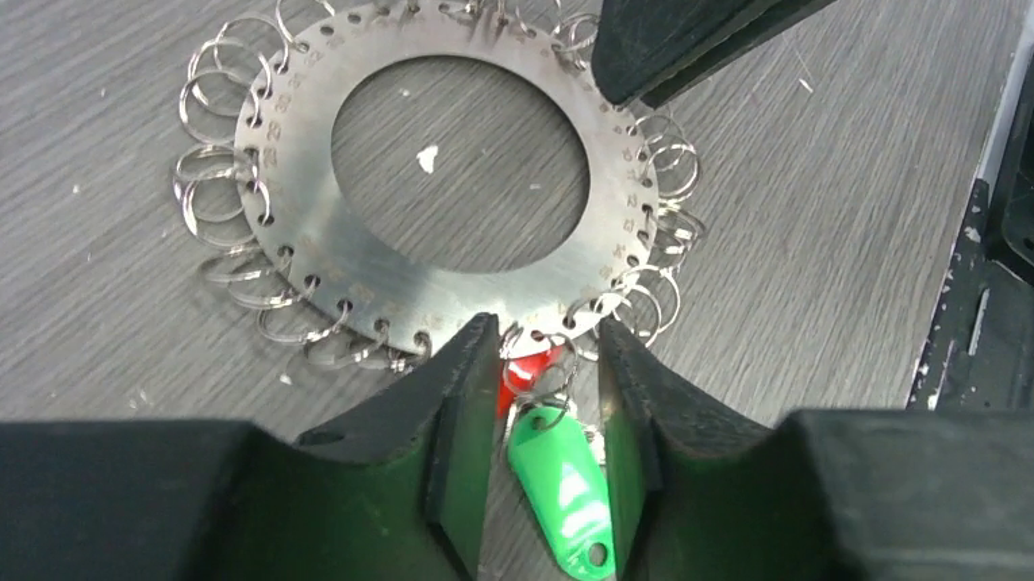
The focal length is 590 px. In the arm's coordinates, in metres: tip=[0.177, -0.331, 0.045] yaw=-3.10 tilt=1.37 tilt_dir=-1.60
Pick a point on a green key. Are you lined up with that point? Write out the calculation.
Green key: pixel (562, 480)
Spot straight below the gripper: (518, 364)
Offset right in the picture ≈ 0.013 m
Offset up in the picture ≈ -0.033 m
Picture right, in the arm's axes = (cos(yaw), sin(yaw)) = (cos(-3.10), sin(-3.10)) = (-0.999, -0.042)
Picture up, in the arm's axes = (-sin(yaw), cos(yaw)) = (0.042, -0.999)
Move = offset right · picture right + offset up · picture up = 0.013 · (-0.999, -0.042) + (-0.033) · (0.042, -0.999) = (-0.014, 0.032) m
New position = tip + move = (0.177, -0.331) + (-0.014, 0.032) = (0.163, -0.299) m
Distance to move = √((-0.014)² + 0.032²) = 0.035 m
Lined up (within 0.02 m)? 0.035 ≥ 0.02, so no
